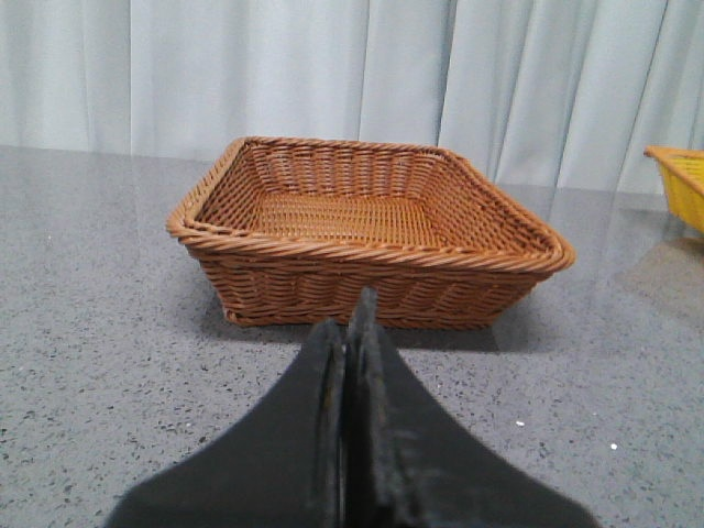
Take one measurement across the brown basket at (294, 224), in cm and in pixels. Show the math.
Actual size ≈ 23.8 cm
Edge pixels: (168, 230), (559, 236)
Apparent size = sqrt((559 - 168)^2 + (236 - 230)^2) = 391 px
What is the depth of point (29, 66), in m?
0.72
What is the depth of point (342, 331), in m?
0.34
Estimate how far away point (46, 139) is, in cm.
75.2
